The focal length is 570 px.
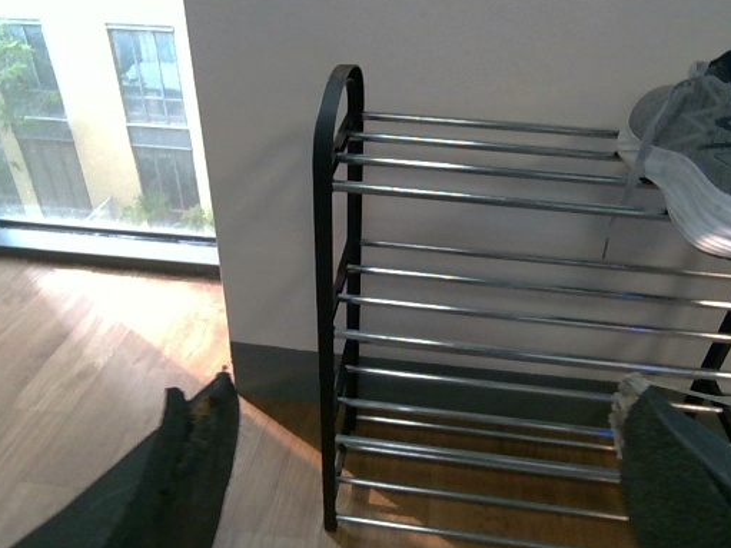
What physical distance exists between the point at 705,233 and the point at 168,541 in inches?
14.42

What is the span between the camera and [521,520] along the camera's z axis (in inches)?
28.14

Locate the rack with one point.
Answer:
(335, 281)

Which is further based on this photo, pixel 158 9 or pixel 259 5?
pixel 158 9

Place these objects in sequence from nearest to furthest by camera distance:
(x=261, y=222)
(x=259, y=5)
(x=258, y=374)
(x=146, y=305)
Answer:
(x=259, y=5)
(x=261, y=222)
(x=258, y=374)
(x=146, y=305)

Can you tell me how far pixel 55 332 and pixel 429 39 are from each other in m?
0.940

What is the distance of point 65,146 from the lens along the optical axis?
110.6 centimetres

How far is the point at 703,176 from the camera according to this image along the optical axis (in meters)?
0.356

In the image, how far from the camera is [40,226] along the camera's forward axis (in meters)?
1.209

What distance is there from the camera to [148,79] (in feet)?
3.264

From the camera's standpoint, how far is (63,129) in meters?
1.084

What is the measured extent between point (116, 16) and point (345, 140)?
2.178 ft

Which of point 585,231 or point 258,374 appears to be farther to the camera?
point 258,374

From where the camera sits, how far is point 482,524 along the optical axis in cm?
71.2

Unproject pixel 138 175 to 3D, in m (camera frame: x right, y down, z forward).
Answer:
(-0.444, -0.193, 1.115)

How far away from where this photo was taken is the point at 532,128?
1.833 feet

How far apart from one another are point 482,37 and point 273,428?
601 millimetres

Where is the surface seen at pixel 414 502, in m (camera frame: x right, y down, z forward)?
(0.063, 0.295, 0.734)
